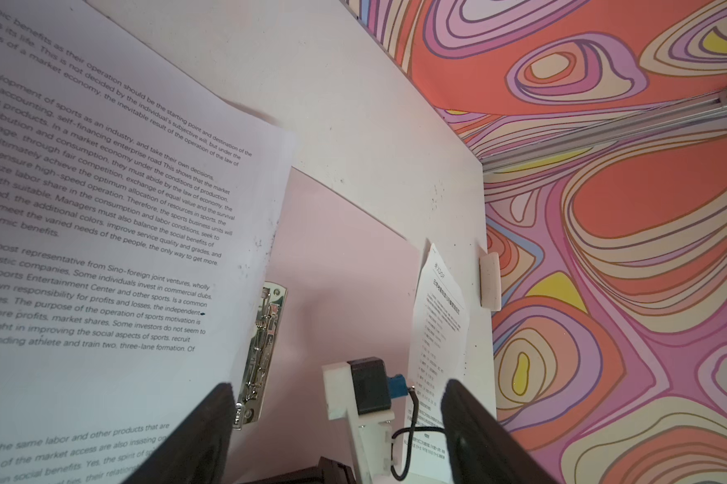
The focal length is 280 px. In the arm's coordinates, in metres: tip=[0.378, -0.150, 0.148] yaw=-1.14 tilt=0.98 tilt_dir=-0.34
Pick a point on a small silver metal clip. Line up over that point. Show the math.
Small silver metal clip: at (275, 292)
Where the gripper would land: (185, 349)
Gap right in the picture ≈ 0.069 m
Gap up in the picture ≈ 0.035 m
Picture right, in the arm's axes = (cos(yaw), sin(yaw)) = (cos(-1.14), sin(-1.14)) = (0.418, -0.909)
Picture up, in the arm's axes = (-sin(yaw), cos(yaw)) = (0.909, 0.418)
Move = gap right * picture right + gap up * picture up = 0.069 * (0.418, -0.909) + 0.035 * (0.909, 0.418) = (0.061, -0.048) m
Target = tip + move = (0.378, -0.150) + (0.061, -0.048) = (0.439, -0.198) m
Distance to move = sqrt(0.061^2 + (-0.048)^2) = 0.078 m
Lined up already (within 0.02 m)? 0.078 >= 0.02, so no
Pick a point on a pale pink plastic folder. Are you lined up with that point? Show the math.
Pale pink plastic folder: at (346, 266)
Where the gripper would land: (185, 349)
Gap right in the picture ≈ 0.162 m
Gap up in the picture ≈ 0.062 m
Picture right, in the arm's axes = (cos(yaw), sin(yaw)) = (cos(-1.14), sin(-1.14)) = (0.418, -0.909)
Picture up, in the arm's axes = (-sin(yaw), cos(yaw)) = (0.909, 0.418)
Move = gap right * picture right + gap up * picture up = 0.162 * (0.418, -0.909) + 0.062 * (0.909, 0.418) = (0.124, -0.121) m
Target = tip + move = (0.378, -0.150) + (0.124, -0.121) = (0.502, -0.271) m
Distance to move = sqrt(0.124^2 + (-0.121)^2) = 0.173 m
Lined up (within 0.02 m)? 0.173 >= 0.02, so no
